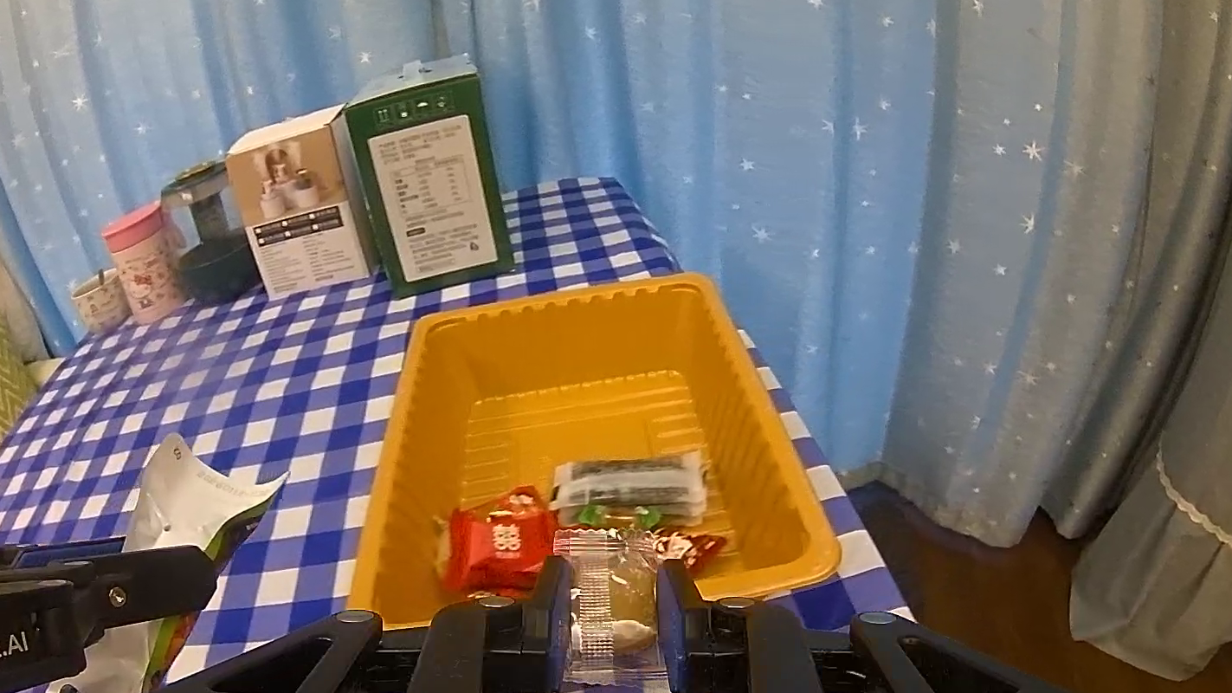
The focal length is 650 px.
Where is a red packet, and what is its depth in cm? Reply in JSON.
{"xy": [503, 544], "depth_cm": 32.6}
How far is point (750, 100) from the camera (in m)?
0.788
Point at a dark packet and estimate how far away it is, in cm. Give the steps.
Position in the image: (633, 483)
Opposite edges: (551, 500), (705, 486)
Span in the image = √((705 − 551)² + (500 − 486)²) = 155 px
Actual span ≈ 8.6 cm
Distance = focal length × actual span / span in the image = 650 × 8.6 / 155 = 36.1 cm
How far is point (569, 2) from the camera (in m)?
0.720
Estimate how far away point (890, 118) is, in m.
0.798
